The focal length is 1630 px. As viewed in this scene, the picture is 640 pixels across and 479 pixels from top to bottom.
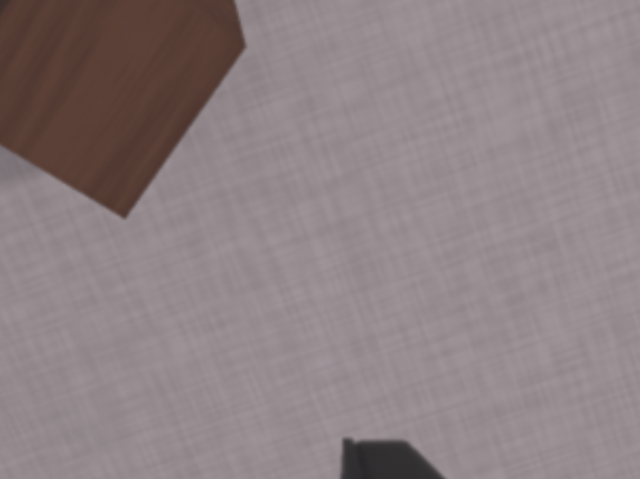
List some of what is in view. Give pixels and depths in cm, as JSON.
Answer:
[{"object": "block", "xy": [96, 53], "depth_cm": 24.5}]

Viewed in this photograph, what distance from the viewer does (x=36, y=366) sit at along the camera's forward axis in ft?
0.993

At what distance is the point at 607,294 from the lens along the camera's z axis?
309 millimetres

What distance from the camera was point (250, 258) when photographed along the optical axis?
0.980 feet

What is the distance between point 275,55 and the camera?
0.284m

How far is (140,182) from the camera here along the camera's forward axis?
10.00 inches
